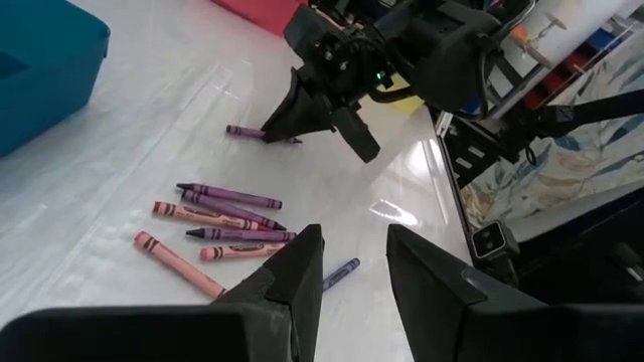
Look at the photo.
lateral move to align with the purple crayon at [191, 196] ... left by 11.7 centimeters
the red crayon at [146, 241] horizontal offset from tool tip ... left by 13.1 centimeters
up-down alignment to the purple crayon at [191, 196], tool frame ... down by 4.2 centimeters
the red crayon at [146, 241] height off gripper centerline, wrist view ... down by 5.5 centimeters
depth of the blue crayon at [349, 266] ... 30.1 centimeters
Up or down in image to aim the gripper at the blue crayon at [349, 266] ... down
